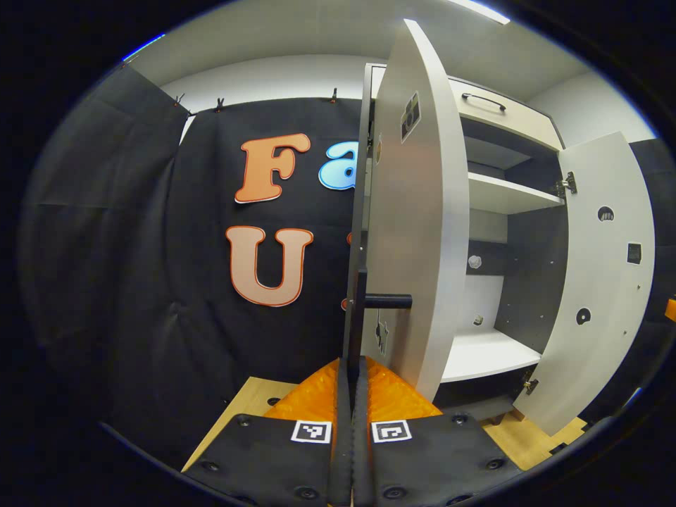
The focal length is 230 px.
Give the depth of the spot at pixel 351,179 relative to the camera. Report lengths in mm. 292 millimetres
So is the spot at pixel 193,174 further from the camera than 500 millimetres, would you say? nope
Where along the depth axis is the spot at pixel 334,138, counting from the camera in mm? 295 millimetres
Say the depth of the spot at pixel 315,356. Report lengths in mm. 309 millimetres
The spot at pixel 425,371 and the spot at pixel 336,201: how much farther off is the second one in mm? 206 millimetres
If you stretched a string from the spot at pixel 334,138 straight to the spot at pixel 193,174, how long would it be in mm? 230 millimetres
